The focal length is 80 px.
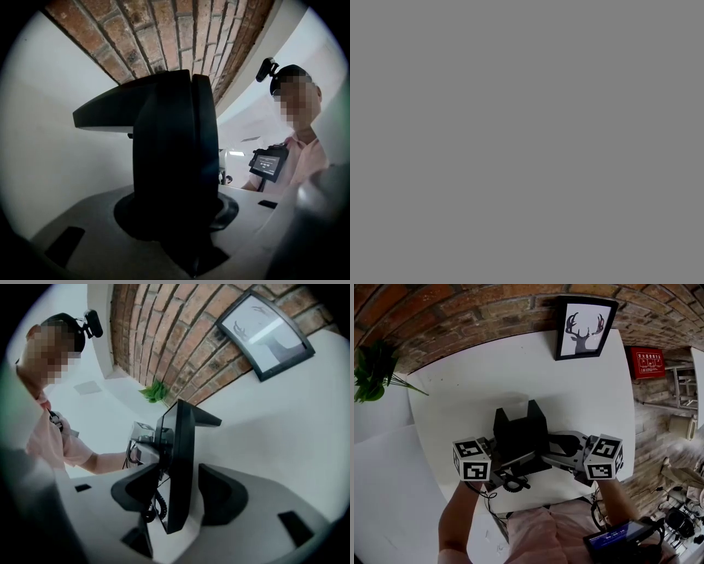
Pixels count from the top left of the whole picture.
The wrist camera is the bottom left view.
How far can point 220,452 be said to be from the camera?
22.7 centimetres

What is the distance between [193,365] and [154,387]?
23.8 centimetres

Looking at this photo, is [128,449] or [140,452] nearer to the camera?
[140,452]

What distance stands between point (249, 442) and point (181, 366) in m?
0.367

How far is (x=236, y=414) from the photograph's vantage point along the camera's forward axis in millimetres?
211

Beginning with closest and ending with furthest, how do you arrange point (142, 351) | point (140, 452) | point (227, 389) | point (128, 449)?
point (140, 452), point (128, 449), point (227, 389), point (142, 351)

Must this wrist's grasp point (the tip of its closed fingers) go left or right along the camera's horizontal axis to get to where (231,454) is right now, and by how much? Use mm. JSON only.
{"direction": "right", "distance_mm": 155}

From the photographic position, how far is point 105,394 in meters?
0.554

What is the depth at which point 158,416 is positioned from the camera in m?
0.581

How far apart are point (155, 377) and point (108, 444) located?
1.920 feet

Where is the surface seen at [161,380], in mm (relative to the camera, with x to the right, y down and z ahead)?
(-90, -250, 438)

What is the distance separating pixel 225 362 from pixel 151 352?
1.085 ft

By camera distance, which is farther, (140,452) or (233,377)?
(233,377)

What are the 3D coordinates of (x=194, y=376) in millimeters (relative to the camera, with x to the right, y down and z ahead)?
(73, -203, 328)

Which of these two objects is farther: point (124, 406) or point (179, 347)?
point (124, 406)

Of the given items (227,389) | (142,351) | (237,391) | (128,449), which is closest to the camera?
(128,449)

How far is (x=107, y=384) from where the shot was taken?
1.553 ft

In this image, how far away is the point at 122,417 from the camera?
578 mm

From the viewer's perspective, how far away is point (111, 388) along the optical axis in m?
0.484

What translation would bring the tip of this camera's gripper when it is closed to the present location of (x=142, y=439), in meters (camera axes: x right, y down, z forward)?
(-0.081, -0.012, 0.091)

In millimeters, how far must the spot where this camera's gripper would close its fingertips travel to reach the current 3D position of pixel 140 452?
75

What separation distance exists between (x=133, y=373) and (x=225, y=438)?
683 mm

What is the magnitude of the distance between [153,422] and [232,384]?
0.501 m

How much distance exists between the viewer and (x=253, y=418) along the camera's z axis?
159 millimetres

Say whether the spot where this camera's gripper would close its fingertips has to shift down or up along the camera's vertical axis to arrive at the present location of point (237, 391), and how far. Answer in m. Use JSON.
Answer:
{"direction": "up", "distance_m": 0.157}

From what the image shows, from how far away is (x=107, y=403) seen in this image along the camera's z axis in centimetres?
55.0

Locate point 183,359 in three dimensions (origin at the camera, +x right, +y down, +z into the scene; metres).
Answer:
(0.026, -0.258, 0.285)
